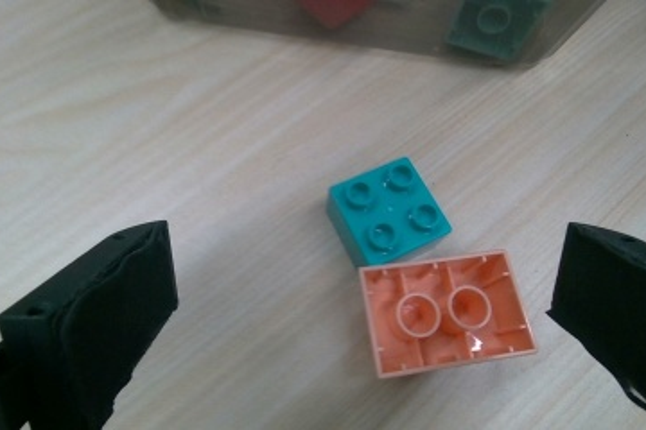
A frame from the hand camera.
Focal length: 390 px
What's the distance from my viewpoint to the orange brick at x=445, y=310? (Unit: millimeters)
It's roughly 118 millimeters from the lens.
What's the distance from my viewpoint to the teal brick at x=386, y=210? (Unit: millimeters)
It's roughly 131 millimeters from the lens.
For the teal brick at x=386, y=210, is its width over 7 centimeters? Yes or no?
No.
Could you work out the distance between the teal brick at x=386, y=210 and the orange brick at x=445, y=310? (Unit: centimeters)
3.7 centimeters
